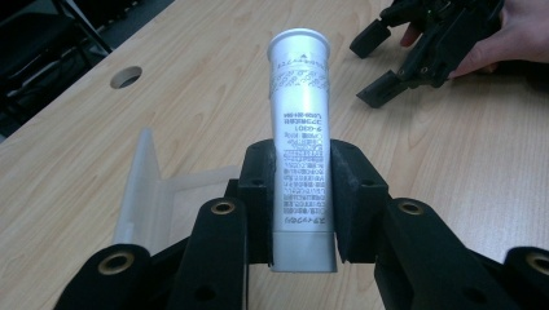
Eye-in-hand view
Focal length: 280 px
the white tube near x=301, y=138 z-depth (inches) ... 3.9
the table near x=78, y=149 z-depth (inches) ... 12.9
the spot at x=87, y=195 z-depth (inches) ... 11.2
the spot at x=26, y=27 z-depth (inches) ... 42.5
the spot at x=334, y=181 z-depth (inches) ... 3.7
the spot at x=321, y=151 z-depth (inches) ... 3.9
